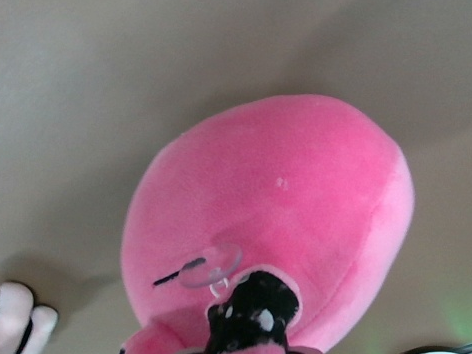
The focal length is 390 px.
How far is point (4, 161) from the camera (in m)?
0.413
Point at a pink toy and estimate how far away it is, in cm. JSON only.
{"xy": [269, 217], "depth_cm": 17.2}
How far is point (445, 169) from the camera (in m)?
0.414
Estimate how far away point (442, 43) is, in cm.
34.0
